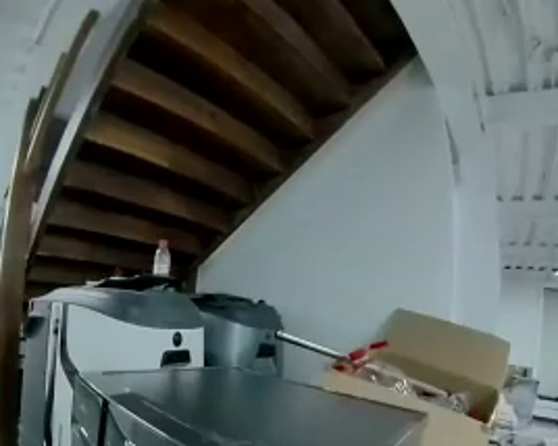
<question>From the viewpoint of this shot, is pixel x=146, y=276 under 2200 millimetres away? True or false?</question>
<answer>true</answer>
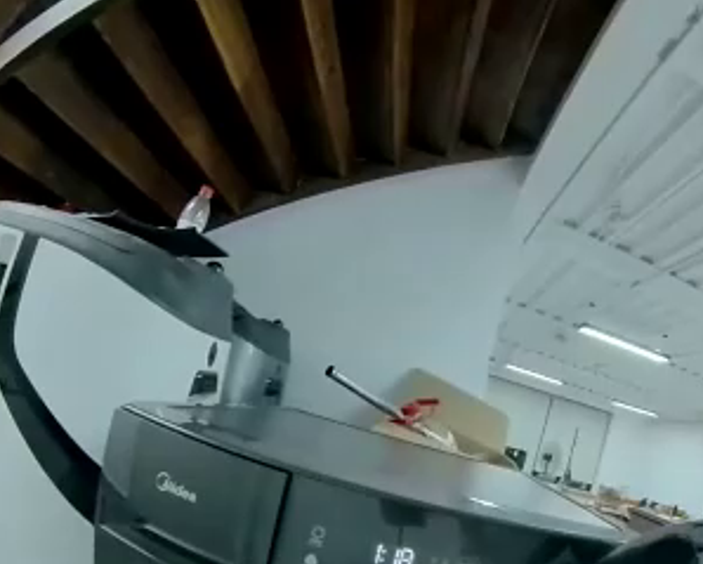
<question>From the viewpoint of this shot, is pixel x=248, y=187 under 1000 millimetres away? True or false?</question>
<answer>false</answer>
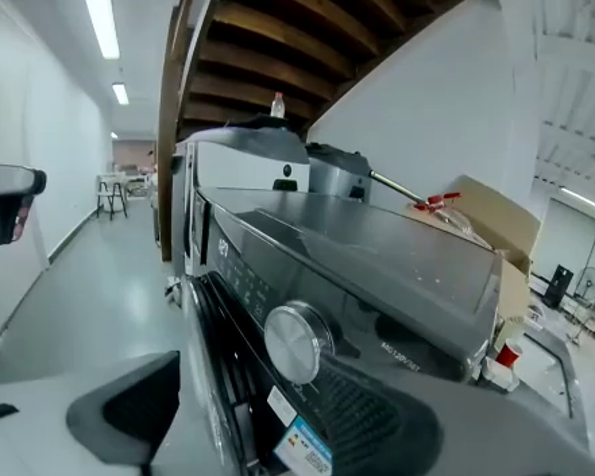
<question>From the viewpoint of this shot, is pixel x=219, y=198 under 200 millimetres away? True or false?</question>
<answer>false</answer>
